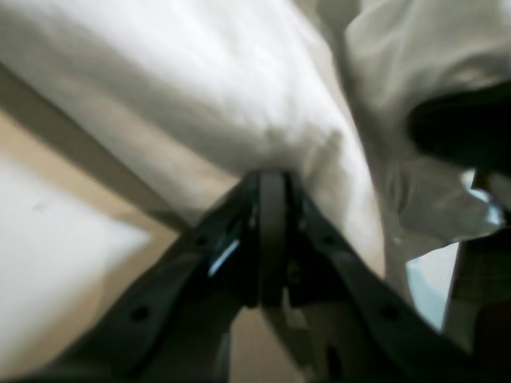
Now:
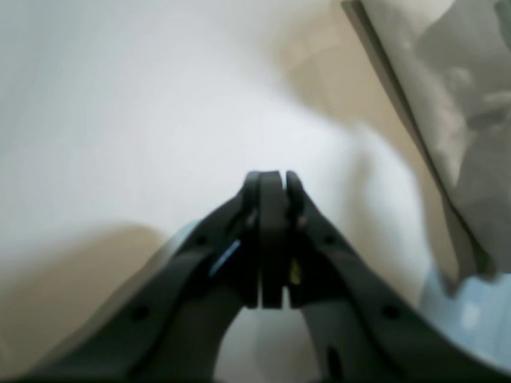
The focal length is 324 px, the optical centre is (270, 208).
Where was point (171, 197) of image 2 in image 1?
out of view
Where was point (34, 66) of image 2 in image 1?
out of view
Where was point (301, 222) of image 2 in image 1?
on the gripper
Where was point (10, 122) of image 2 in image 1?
out of view
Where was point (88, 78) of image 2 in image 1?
out of view
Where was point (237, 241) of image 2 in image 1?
on the gripper
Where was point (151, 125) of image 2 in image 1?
out of view
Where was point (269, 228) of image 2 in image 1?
on the gripper
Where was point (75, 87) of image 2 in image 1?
out of view
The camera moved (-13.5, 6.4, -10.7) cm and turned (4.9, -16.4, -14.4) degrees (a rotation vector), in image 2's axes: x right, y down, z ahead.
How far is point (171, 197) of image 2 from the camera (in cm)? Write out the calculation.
Match in image 1: out of view, so can't triangulate
Estimated depth ≈ 14.3 cm
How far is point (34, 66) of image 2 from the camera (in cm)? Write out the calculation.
Match in image 1: out of view, so can't triangulate
Estimated depth ≈ 12.6 cm
